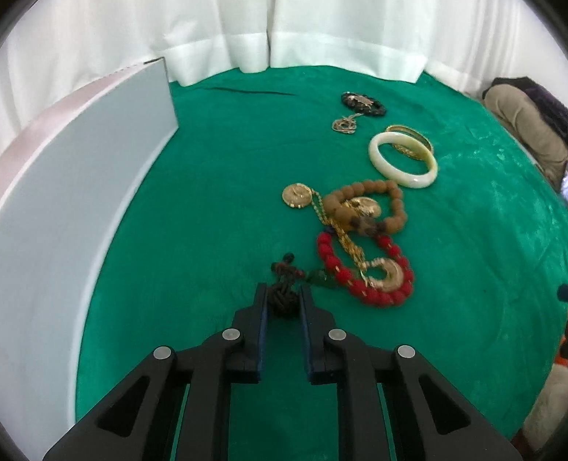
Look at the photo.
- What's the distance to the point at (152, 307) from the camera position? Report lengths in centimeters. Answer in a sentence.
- In this image, the depth of the point at (152, 307) is roughly 11.8 cm.
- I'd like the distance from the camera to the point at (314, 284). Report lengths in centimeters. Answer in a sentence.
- Seen from the camera, the point at (314, 284) lies at a depth of 13.3 cm.
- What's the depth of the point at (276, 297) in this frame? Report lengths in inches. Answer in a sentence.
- In this image, the depth of the point at (276, 297) is roughly 4.6 in.
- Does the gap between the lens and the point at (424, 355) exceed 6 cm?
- yes
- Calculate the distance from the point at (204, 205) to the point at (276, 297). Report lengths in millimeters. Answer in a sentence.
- The actual distance between the point at (204, 205) and the point at (276, 297) is close to 95 mm.
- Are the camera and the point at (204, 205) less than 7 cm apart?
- no
